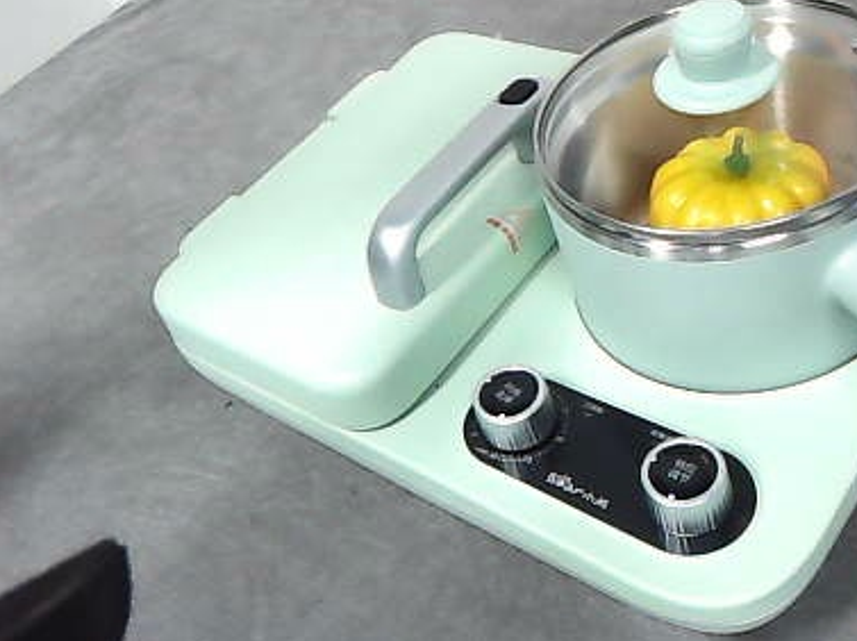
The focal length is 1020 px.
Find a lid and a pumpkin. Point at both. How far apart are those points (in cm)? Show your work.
Lid: pixel (812, 71), depth ≈ 43.7 cm
Pumpkin: pixel (742, 178), depth ≈ 44.3 cm
Gap in the image plane ≈ 5.3 cm
Depth gap = 44.3 − 43.7 = 0.6 cm
Straight-line distance = √(gap in the image plane² + depth gap²) = √(5.3² + 0.6²) = 5.3 cm
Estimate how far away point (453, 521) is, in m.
0.486
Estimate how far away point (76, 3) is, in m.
1.539
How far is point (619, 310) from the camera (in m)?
0.426
